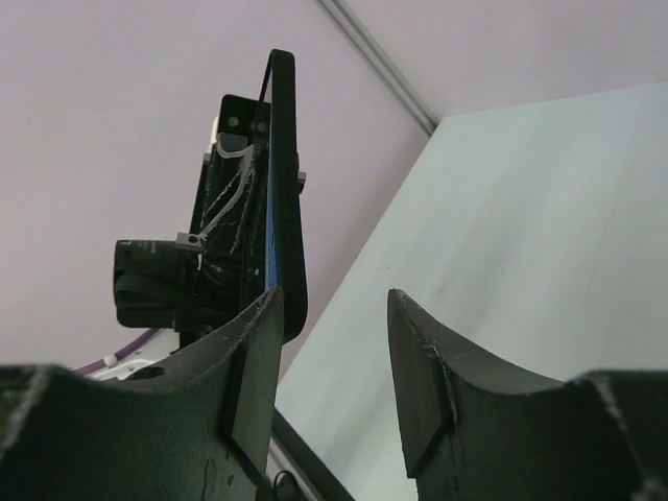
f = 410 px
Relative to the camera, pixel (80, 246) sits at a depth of 25 in.
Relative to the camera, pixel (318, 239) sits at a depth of 33 in.
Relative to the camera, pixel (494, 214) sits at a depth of 25 in.
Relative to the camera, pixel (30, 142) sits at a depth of 22 in.
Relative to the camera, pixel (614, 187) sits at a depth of 20 in.
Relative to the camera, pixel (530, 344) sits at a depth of 19 in.
